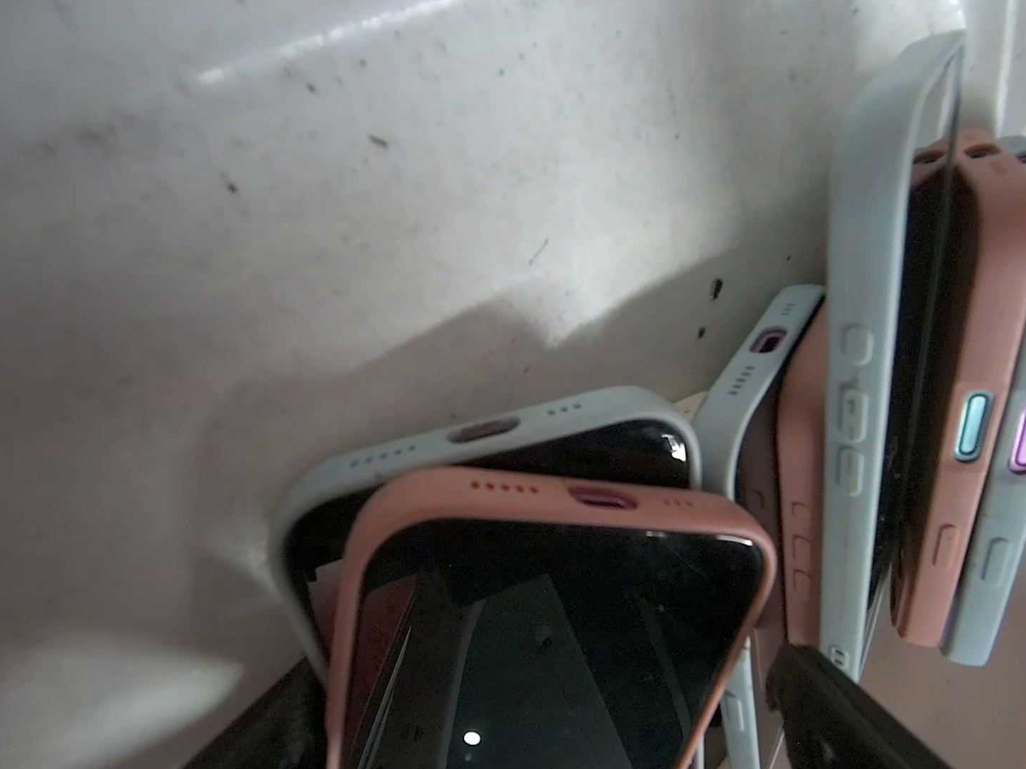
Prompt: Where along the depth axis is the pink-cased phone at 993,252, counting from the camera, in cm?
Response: Approx. 10.1cm

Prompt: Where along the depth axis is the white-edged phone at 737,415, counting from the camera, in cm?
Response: Approx. 9.4cm

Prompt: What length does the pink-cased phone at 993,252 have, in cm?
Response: Approx. 13.9cm

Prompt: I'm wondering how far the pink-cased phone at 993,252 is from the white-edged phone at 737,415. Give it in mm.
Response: Approx. 66mm

